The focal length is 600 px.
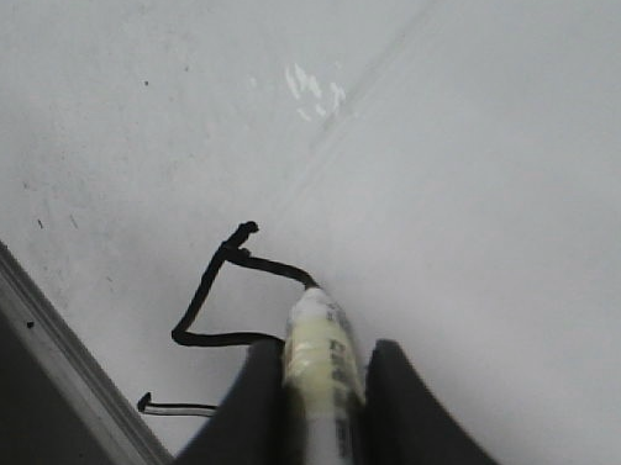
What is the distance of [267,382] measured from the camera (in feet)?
0.317

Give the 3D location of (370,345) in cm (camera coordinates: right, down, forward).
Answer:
(1.8, 3.3, 17.7)

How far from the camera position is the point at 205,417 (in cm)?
20.7

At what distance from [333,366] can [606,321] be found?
0.072 meters

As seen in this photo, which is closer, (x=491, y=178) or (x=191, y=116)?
(x=491, y=178)

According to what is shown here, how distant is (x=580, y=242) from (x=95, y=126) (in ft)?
0.563

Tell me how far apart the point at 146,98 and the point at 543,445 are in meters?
0.167

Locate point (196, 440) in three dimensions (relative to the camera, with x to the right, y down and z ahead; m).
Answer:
(-0.015, 0.028, 0.081)

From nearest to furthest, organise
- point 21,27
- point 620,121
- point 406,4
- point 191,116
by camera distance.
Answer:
point 620,121
point 406,4
point 191,116
point 21,27

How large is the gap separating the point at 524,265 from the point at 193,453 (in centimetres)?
10.6

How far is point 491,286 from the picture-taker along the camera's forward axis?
6.28 inches

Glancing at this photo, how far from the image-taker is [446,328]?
0.544 ft

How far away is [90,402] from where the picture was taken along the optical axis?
226mm

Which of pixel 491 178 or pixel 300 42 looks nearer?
pixel 491 178

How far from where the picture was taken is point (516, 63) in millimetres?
155

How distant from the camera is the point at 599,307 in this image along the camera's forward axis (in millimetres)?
147

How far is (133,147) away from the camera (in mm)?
219

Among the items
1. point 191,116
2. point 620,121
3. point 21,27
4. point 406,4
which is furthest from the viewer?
point 21,27

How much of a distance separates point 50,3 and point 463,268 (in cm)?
18.8

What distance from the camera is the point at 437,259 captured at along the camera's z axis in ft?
0.546

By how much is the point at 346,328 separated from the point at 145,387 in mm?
99

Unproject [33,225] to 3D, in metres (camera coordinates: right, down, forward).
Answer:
(-0.110, -0.003, 0.245)

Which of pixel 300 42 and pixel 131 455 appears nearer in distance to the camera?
pixel 300 42
